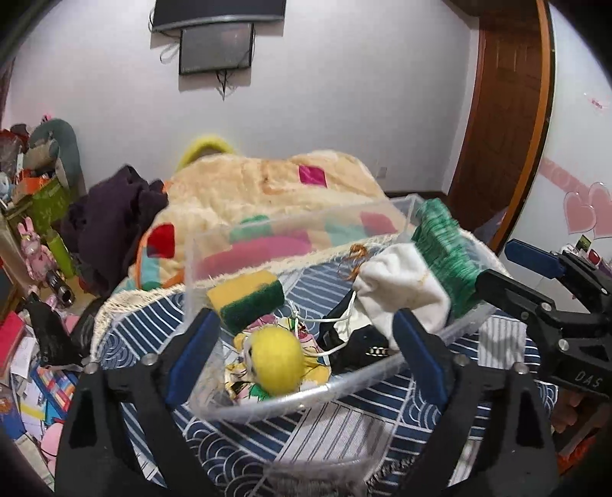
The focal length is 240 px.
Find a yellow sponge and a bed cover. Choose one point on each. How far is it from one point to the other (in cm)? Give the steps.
Yellow sponge: at (241, 299), depth ≈ 19.3 cm
Bed cover: at (385, 421), depth ≈ 14.4 cm
Gap in the image plane ≈ 15.4 cm
Depth gap = 19.3 - 14.4 = 4.9 cm
Straight-line distance = √(gap in the image plane² + depth gap²) = √(15.4² + 4.9²) = 16.2 cm
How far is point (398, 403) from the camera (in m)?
0.155
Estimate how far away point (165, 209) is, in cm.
52.8
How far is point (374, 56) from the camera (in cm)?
113.5
